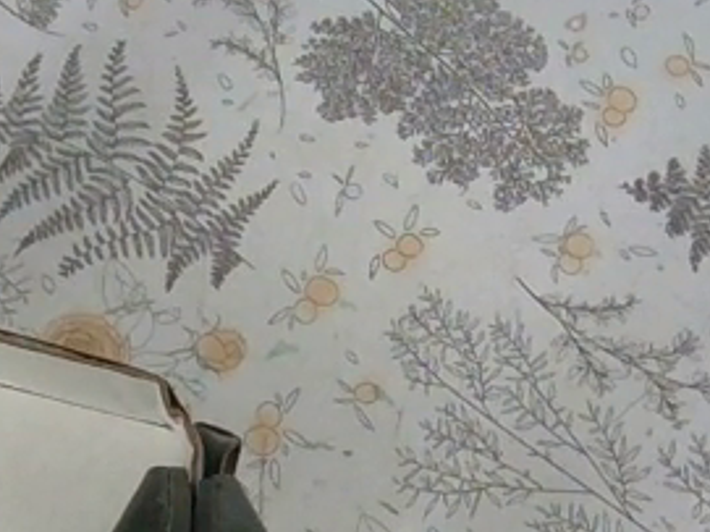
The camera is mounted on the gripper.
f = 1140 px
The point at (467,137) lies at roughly 450 mm from the camera.
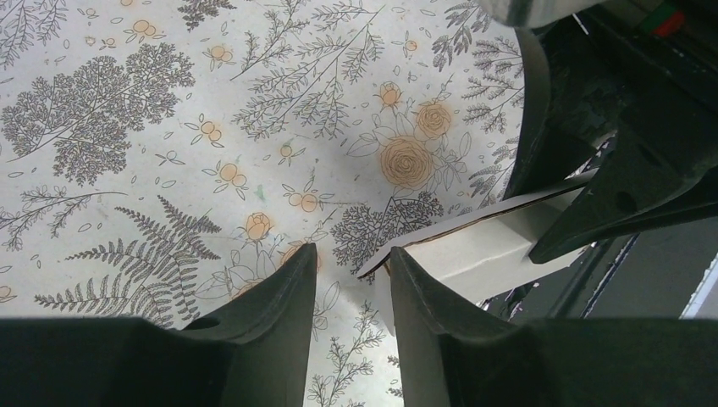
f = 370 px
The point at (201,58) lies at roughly 272 mm from the camera.
